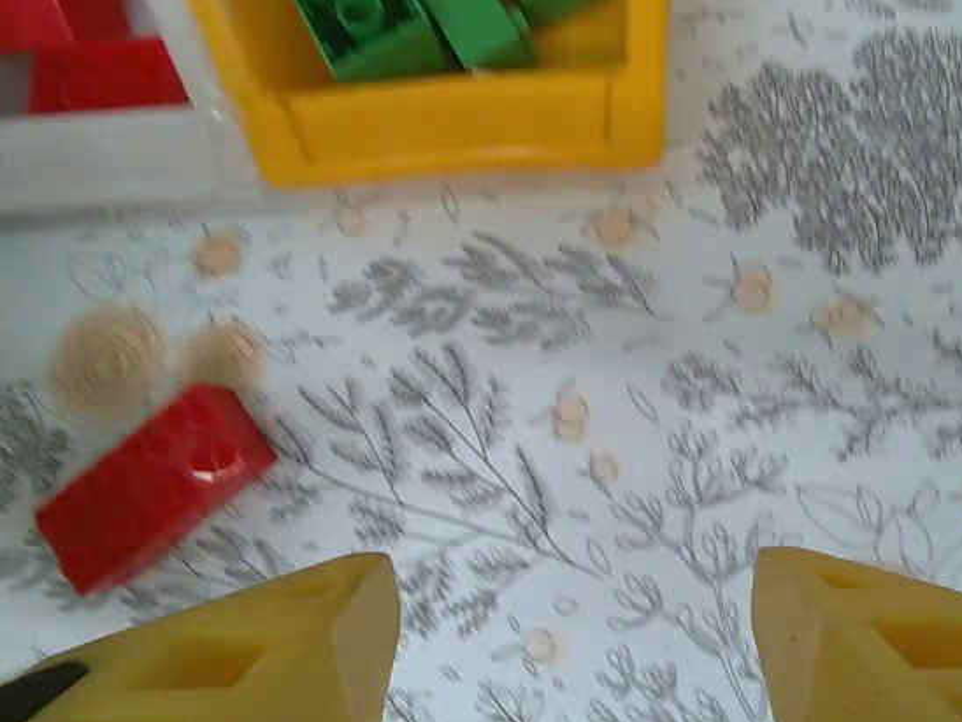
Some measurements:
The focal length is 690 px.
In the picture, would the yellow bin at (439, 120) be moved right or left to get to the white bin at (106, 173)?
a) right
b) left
b
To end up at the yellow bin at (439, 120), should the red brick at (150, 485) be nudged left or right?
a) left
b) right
b
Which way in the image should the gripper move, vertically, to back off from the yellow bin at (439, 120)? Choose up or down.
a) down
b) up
a
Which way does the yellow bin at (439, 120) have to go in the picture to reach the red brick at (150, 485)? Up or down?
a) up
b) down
b
